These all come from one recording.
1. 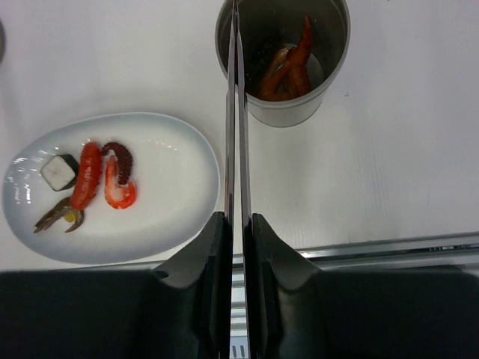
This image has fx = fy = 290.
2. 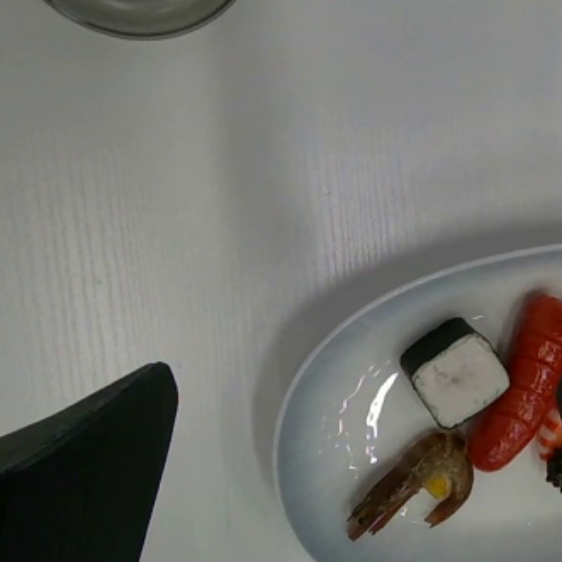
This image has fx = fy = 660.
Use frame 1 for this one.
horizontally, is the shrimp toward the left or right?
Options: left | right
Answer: left
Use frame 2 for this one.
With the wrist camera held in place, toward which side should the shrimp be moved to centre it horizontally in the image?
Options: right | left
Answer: left
